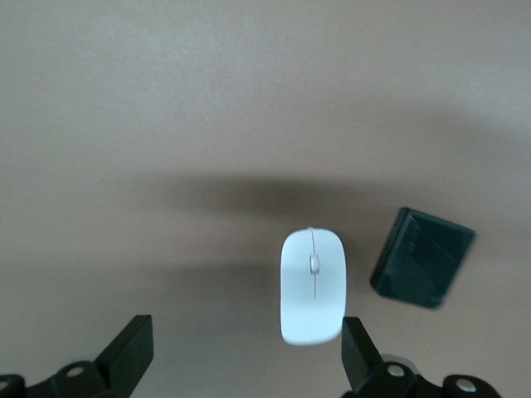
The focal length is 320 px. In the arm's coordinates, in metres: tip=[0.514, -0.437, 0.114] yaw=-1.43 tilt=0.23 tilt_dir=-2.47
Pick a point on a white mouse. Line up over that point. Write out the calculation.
White mouse: at (312, 261)
Going straight down, the gripper lands at: (239, 235)
Gap right in the image ≈ 0.061 m
Gap up in the image ≈ -0.021 m
Image right, in the arm's axes = (cos(yaw), sin(yaw)) = (cos(-1.43), sin(-1.43)) = (0.140, -0.990)
Image up, in the arm's axes = (-sin(yaw), cos(yaw)) = (0.990, 0.140)
Move = gap right × image right + gap up × image up = 0.061 × (0.140, -0.990) + (-0.021) × (0.990, 0.140) = (-0.012, -0.063) m
Target = tip + move = (0.514, -0.437) + (-0.012, -0.063) = (0.502, -0.500) m
Distance to move = √((-0.012)² + (-0.063)²) = 0.064 m
Lined up before the move (within 0.02 m)? 0.064 ≥ 0.02, so no
